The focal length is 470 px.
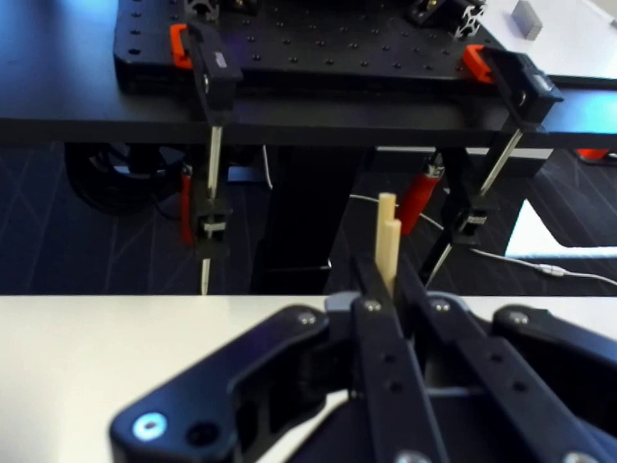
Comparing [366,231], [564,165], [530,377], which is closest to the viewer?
[530,377]

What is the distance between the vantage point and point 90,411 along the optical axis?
0.283m

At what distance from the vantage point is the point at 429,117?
0.327 metres

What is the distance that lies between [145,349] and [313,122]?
189mm

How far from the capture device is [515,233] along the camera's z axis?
1.668 meters

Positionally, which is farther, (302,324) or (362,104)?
(362,104)

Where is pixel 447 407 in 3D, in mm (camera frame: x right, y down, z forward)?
(27, 34, 93)

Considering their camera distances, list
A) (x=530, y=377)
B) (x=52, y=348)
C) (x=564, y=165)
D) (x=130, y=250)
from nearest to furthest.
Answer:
(x=530, y=377) → (x=52, y=348) → (x=130, y=250) → (x=564, y=165)

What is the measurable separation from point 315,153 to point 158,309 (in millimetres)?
190

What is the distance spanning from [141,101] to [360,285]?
0.196 m

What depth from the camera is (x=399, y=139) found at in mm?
317

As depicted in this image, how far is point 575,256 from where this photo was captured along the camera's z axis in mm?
1649

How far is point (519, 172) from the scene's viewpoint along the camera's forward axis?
1.912 meters

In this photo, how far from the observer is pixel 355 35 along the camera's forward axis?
360 millimetres

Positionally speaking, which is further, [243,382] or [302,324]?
[302,324]

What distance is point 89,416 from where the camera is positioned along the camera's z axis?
281 mm

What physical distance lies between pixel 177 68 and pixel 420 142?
0.543 ft

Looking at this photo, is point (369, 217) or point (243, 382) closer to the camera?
point (243, 382)

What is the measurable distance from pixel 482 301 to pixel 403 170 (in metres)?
1.447

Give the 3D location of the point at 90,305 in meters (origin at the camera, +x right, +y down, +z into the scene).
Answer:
(-0.156, 0.053, 0.331)

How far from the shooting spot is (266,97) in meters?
0.305

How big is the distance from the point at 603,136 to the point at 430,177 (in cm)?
13.2

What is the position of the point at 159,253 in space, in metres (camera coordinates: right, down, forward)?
(-0.426, 0.061, 1.328)
